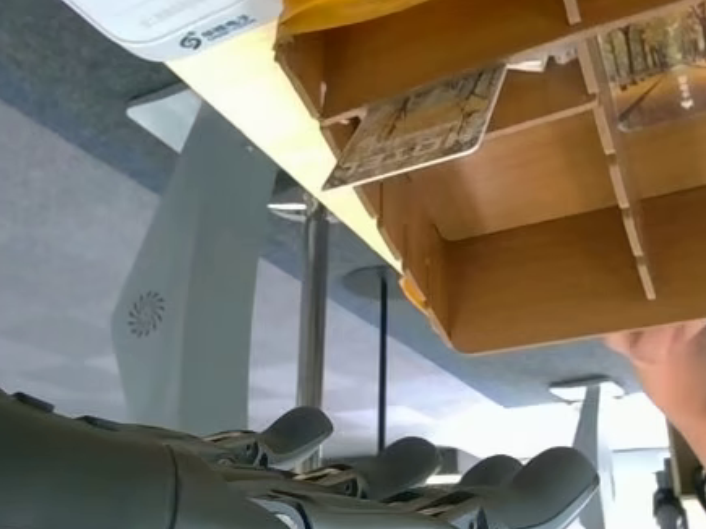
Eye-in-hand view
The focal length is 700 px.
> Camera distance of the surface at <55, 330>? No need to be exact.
The surface at <55, 330> sits about 307 cm away.
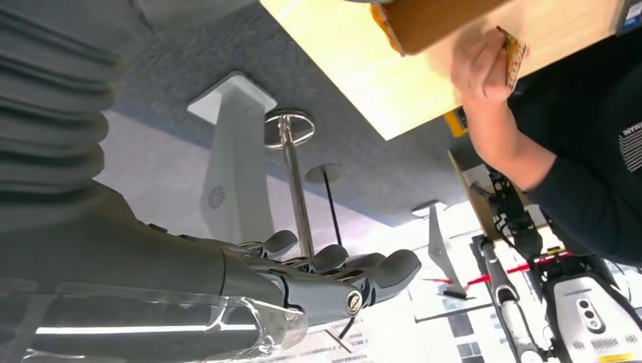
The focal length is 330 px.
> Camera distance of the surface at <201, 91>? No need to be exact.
The surface at <201, 91> sits about 149 cm away.
